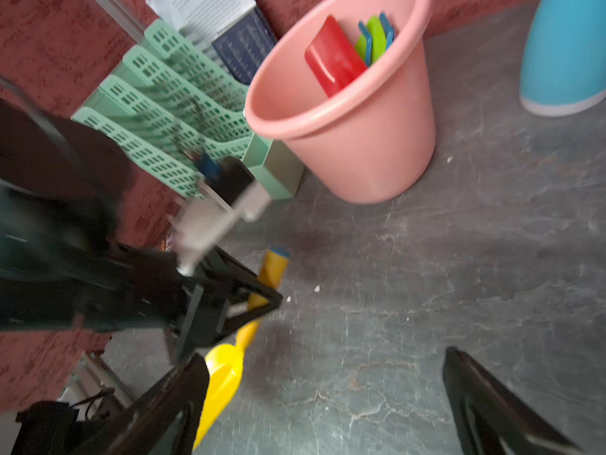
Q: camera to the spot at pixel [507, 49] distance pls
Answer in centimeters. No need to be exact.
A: 35 cm.
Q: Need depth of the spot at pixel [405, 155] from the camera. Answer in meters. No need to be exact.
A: 0.28 m.
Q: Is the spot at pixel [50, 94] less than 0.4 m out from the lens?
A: No.
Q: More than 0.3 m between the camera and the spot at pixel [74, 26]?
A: Yes.
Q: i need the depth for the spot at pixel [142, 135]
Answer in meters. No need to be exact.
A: 0.57 m.
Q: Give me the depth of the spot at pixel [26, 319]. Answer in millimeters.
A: 158 mm.
